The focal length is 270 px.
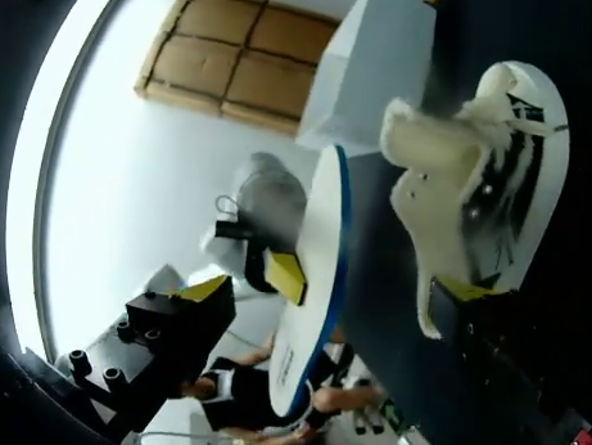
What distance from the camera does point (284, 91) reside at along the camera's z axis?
1371mm

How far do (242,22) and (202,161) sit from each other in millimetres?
877

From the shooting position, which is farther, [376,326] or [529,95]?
[376,326]

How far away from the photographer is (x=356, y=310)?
0.456 metres

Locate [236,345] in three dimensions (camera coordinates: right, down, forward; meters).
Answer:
(-0.412, 0.827, 1.672)

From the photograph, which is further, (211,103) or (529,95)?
(211,103)

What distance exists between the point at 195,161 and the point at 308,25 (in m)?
1.066

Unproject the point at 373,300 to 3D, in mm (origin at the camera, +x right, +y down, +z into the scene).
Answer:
(118, 126, 409)

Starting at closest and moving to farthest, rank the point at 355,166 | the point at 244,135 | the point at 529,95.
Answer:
the point at 529,95 → the point at 355,166 → the point at 244,135

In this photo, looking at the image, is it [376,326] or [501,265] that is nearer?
[501,265]

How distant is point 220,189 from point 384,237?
1.278 m

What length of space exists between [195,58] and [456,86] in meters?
1.499

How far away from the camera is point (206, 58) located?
130.4cm

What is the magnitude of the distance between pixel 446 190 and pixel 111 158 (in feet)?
5.930

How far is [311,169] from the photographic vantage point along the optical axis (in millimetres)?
1585

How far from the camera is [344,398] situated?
107.7 centimetres

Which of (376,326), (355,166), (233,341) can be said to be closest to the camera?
(376,326)

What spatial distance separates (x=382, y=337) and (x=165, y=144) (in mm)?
1549

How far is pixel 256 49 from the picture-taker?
1.326m

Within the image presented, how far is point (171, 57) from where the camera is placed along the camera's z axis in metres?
1.275

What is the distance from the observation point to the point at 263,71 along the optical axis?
1.346m

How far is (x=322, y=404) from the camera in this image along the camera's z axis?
3.340 ft

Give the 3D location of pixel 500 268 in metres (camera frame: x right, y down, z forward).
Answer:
(0.144, 0.039, 0.154)
